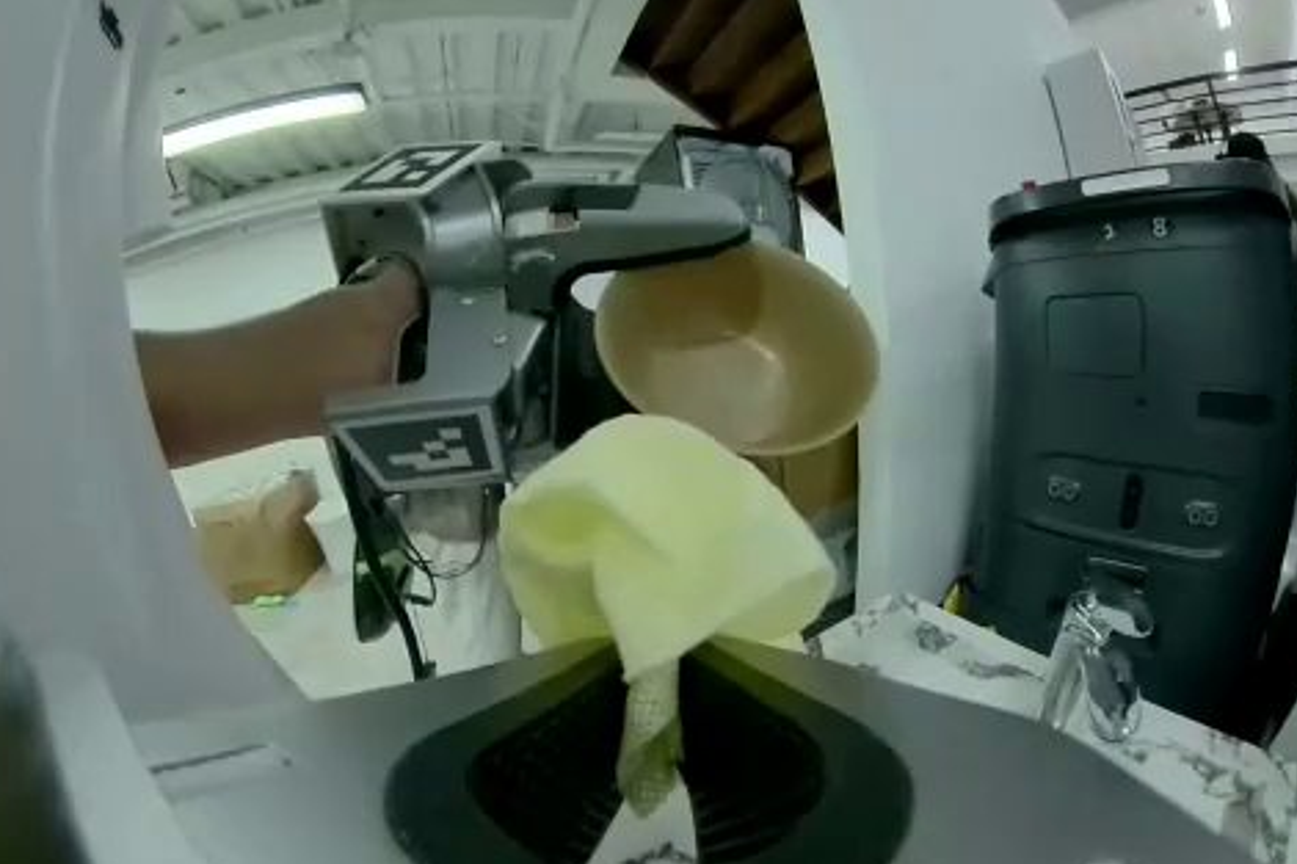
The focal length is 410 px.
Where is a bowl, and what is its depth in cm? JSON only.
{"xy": [738, 346], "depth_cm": 21.1}
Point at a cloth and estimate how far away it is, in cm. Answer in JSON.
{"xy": [655, 536], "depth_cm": 9.7}
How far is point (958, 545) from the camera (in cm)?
94.0
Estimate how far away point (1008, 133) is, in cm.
87.6
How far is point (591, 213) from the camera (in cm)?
15.2
